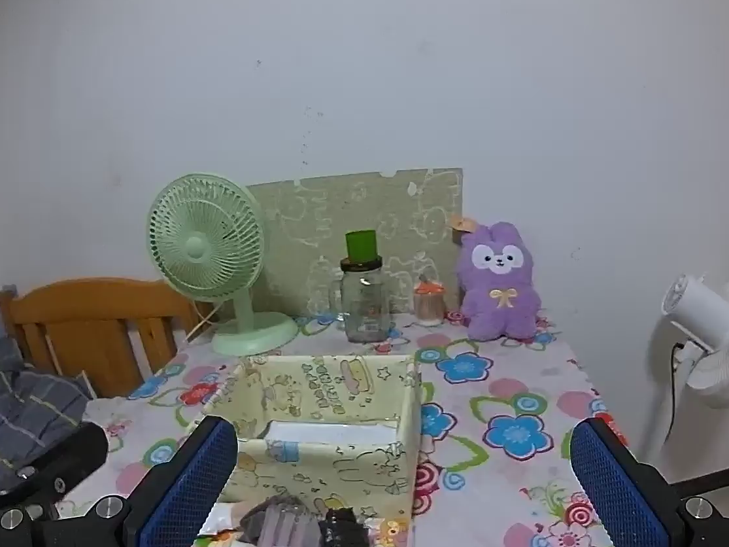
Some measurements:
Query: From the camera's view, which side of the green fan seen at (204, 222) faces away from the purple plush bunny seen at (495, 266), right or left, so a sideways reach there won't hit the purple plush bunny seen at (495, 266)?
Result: Left
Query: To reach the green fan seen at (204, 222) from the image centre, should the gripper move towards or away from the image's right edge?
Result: Away from
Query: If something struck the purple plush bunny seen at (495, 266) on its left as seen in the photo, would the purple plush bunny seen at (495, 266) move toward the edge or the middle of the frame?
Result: The edge
